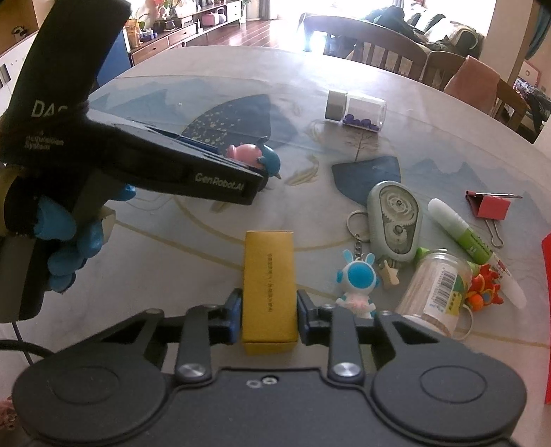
Question: Can you tell how far point (333, 193) is from the camera?
Answer: Measured from the camera, point (333, 193) is 227 millimetres away.

Question: So how far away from us is point (383, 27) in this picture?
Answer: In this image, the depth of point (383, 27) is roughly 636 millimetres.

Question: Find the distance between point (115, 84) and the camera.
Answer: Relative to the camera, point (115, 84) sits at a depth of 389 millimetres.

Question: What distance is point (99, 310) from the camera at?
Answer: The depth of point (99, 310) is 158 millimetres.

Question: How far off is point (339, 103) from whoever took this picture?
Answer: The distance between the lens and point (339, 103) is 269 millimetres.

Question: Which is farther from the spot the photo was taken from, point (307, 323) or point (260, 21)?
Answer: Of point (307, 323) and point (260, 21), the more remote from the camera is point (260, 21).

Question: Please give distance of point (260, 21) from point (383, 27).
Answer: Point (383, 27) lies at a distance from point (260, 21) of about 3958 millimetres.

